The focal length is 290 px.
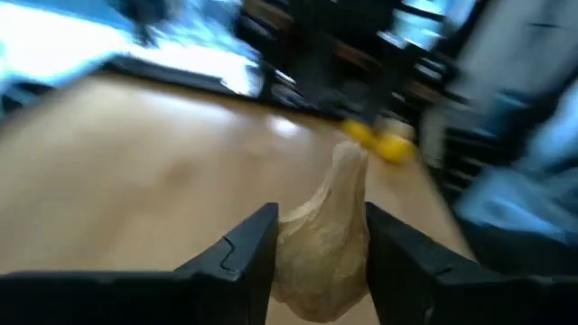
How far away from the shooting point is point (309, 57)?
202 mm

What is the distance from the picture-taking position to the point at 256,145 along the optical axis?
1.758 feet

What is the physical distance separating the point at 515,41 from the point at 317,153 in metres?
3.02

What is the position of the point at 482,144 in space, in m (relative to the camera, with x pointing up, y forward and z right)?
(0.050, 0.697, 0.459)

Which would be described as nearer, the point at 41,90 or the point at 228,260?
the point at 228,260

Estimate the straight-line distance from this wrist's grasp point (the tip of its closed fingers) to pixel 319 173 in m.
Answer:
0.40

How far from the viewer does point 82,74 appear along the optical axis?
591 millimetres

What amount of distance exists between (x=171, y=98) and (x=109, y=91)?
0.377 ft

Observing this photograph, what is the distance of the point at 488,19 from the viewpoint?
54.2cm

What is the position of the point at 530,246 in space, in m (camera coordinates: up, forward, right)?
(-0.144, 0.518, 0.428)

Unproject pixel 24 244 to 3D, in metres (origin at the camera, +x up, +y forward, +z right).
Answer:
(-0.083, 0.306, -0.282)

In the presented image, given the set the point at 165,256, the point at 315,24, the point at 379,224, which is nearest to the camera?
the point at 379,224

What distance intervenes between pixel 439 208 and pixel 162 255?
1.447 feet

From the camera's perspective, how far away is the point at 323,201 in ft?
0.31

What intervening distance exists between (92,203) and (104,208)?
0.02m

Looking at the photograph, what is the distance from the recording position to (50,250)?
306mm

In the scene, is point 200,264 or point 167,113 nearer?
point 200,264

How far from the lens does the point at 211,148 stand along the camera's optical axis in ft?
1.65

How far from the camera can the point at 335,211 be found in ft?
0.30

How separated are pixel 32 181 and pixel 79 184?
52 mm

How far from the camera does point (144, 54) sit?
71.8 centimetres

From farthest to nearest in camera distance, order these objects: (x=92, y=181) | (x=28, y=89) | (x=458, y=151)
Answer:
(x=458, y=151)
(x=28, y=89)
(x=92, y=181)

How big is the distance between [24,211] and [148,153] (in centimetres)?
16.5

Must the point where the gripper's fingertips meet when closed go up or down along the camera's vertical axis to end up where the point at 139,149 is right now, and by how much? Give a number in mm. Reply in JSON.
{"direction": "up", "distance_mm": 45}

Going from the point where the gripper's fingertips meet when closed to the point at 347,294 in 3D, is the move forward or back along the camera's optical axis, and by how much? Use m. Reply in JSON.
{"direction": "back", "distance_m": 0.020}

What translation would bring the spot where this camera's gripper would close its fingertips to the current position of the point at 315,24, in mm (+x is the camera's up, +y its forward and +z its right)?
(114, 87, 6)

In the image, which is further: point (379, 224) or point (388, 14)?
point (388, 14)
